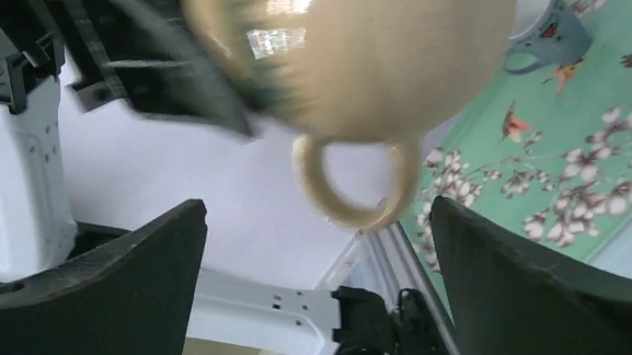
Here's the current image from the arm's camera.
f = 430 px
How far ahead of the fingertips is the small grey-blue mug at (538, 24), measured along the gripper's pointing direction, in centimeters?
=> 32.7 cm
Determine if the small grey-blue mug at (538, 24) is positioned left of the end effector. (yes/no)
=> no
